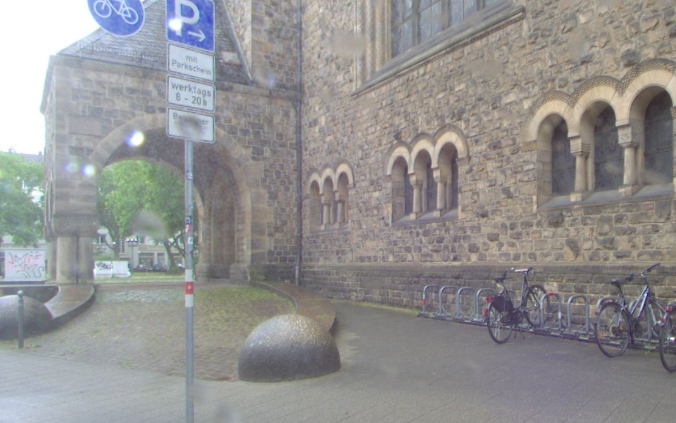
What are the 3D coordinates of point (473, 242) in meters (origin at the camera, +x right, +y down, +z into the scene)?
(2.86, 0.63, 12.46)

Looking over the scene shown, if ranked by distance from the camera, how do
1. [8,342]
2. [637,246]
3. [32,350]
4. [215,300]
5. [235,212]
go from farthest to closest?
[235,212]
[215,300]
[8,342]
[32,350]
[637,246]

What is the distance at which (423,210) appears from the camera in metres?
14.8

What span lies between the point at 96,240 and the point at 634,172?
49.8ft

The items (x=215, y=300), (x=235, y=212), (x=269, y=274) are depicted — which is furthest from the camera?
(x=235, y=212)

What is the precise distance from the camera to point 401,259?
15.0m

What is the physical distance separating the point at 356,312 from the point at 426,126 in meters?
4.57

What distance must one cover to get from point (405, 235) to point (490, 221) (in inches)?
128

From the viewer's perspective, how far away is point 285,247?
20.7 m

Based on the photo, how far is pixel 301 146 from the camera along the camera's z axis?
2099 cm

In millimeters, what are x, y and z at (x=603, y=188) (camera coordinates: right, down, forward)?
(4605, -404, 9913)

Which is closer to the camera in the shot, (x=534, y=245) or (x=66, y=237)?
(x=534, y=245)

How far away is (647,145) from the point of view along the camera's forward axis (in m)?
9.14

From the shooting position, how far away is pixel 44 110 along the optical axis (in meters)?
24.3

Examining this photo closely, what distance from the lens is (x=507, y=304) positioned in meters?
9.11

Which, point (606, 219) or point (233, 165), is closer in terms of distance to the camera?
point (606, 219)

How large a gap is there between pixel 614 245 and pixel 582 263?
2.34 ft

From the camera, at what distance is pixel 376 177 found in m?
16.4

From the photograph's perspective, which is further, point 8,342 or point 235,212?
point 235,212

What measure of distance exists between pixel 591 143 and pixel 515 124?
69.5 inches

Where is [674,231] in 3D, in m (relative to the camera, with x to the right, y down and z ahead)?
(4.93, 0.26, 8.16)

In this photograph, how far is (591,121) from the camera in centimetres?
1004

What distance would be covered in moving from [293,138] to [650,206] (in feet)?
46.5
